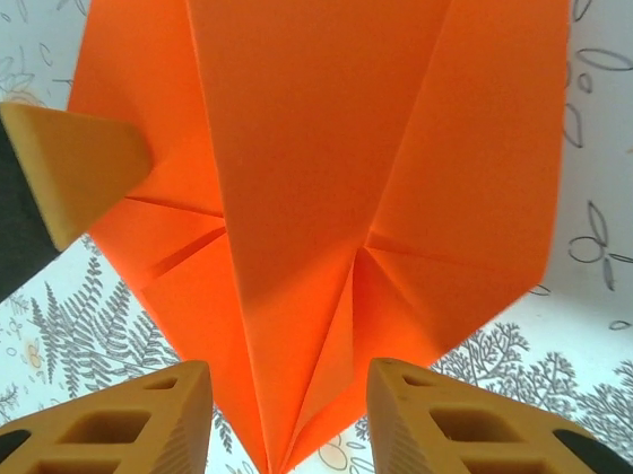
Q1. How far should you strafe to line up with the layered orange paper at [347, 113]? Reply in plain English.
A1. In the left-right direction, the layered orange paper at [347, 113] is displaced from the claw by 1.3 centimetres to the right.

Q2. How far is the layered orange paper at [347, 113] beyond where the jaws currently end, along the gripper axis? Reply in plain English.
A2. In the gripper's forward direction, the gap from the tips to the layered orange paper at [347, 113] measures 3.0 centimetres.

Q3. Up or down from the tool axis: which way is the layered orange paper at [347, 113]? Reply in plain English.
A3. For pointing at the layered orange paper at [347, 113], the required vertical shift in gripper coordinates is up.

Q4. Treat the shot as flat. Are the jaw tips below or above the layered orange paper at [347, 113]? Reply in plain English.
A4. In the shot, the jaw tips are below the layered orange paper at [347, 113].

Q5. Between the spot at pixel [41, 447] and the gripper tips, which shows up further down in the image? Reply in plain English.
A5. In the image, the spot at pixel [41, 447] appears further down.

